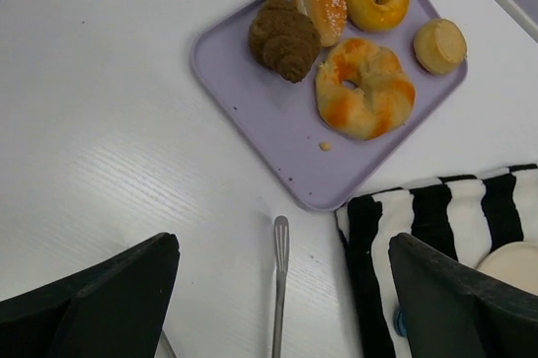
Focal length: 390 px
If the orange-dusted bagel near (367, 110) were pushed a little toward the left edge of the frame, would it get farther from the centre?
No
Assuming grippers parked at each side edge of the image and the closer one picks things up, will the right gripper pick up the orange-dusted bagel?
Yes
